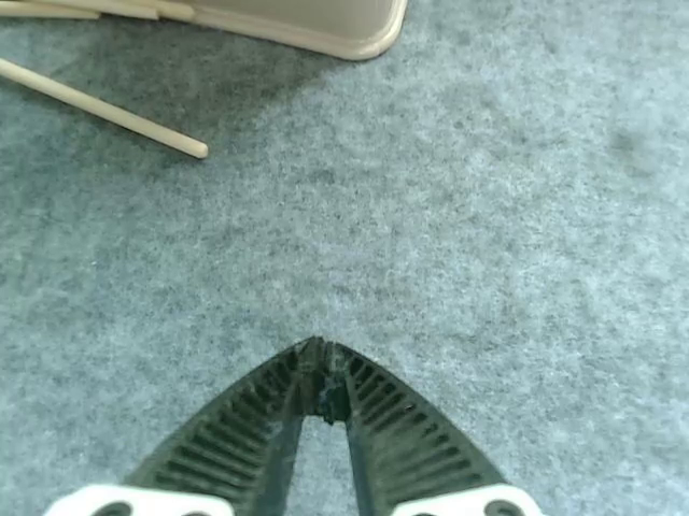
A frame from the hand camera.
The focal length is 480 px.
Can you tell if the surface at (632, 487) is more than 110 millimetres away from the camera? Return a boolean.

True

Camera-to-surface at (464, 218) range? Spell it out.

One hundred sixty-eight millimetres.

Looking at this photo, is the surface at (368, 131) or the surface at (132, 346) farther from where the picture was taken?

The surface at (368, 131).

What is the Euclidean distance between the surface at (632, 487) and the surface at (132, 346)? Spell it out.

One hundred fifty-six millimetres.

How far would I have to move to get from the surface at (130, 364) to the surface at (82, 187) in a straight line? Spell it out.

Sixty-four millimetres.

What's the spatial distance between the surface at (368, 131) and the surface at (464, 218)? Spell it out.

Forty-seven millimetres.

is the surface at (82, 187) further away than 83 millimetres from cam
Return a boolean.

True

